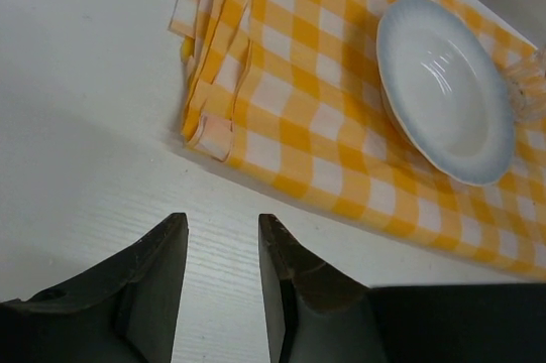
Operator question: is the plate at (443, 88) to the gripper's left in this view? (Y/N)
N
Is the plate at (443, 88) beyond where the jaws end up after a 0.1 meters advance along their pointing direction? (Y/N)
Y
